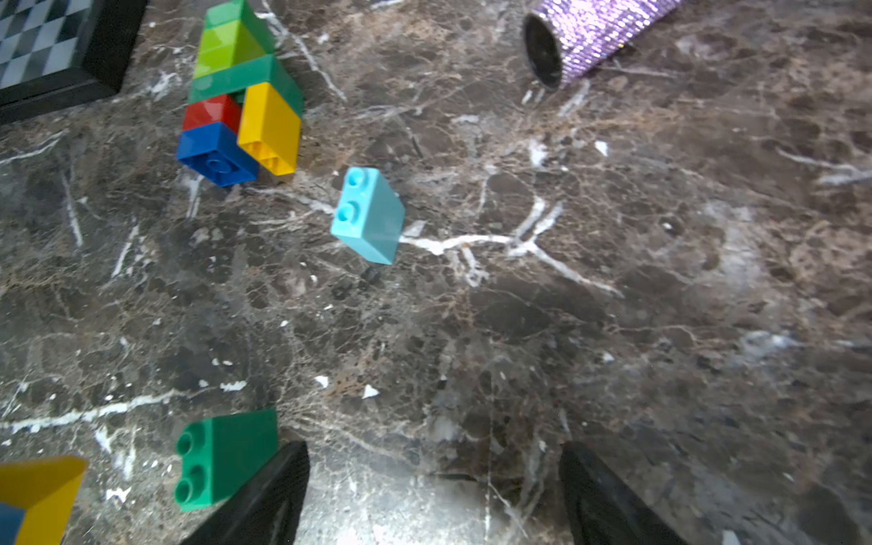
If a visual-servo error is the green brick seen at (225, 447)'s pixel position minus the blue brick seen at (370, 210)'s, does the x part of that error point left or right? left
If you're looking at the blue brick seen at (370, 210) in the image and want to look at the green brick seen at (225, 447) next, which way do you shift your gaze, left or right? left
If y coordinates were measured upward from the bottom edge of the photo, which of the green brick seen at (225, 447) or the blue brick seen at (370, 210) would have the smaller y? the green brick
